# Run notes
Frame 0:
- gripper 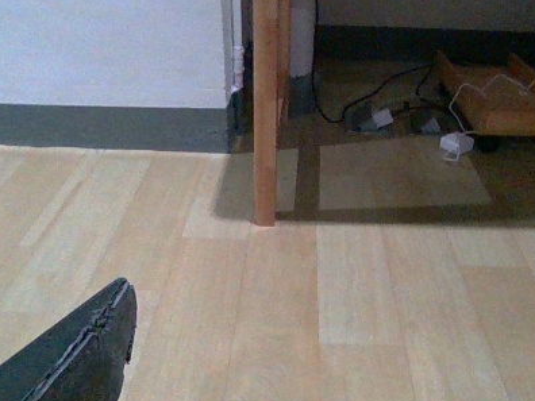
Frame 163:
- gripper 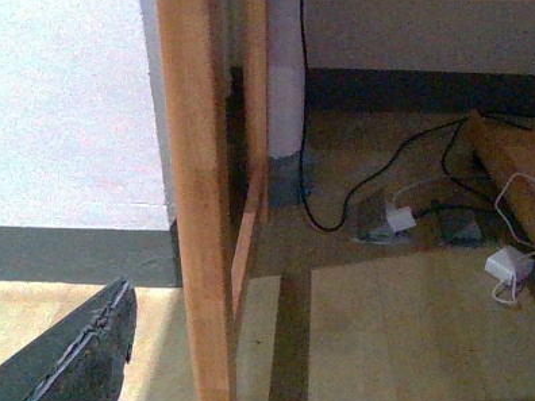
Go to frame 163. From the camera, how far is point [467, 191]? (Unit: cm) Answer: approx. 107.0 cm
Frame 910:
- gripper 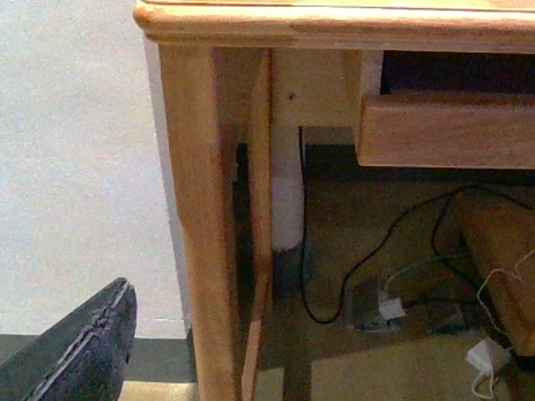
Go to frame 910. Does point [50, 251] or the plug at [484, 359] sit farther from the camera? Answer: the plug at [484, 359]
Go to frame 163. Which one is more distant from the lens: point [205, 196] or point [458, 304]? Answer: point [458, 304]
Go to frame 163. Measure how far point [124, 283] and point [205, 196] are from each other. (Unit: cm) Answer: approx. 32.3 cm
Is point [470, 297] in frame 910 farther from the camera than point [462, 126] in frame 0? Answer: no
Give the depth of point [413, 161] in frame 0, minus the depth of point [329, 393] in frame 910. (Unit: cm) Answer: 27.5 cm
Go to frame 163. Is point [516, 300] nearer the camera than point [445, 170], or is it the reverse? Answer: point [516, 300]
